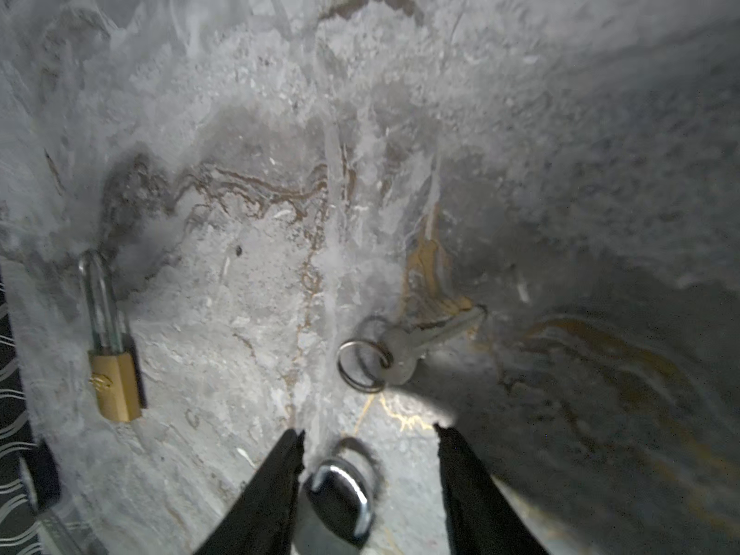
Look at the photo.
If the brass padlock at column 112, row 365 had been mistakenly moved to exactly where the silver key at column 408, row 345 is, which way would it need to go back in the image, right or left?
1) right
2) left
2) left
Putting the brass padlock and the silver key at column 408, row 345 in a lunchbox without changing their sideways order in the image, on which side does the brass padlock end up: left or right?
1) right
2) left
2) left
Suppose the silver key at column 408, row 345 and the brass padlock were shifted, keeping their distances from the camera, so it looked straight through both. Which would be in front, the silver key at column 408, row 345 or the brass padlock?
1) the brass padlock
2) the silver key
2) the silver key
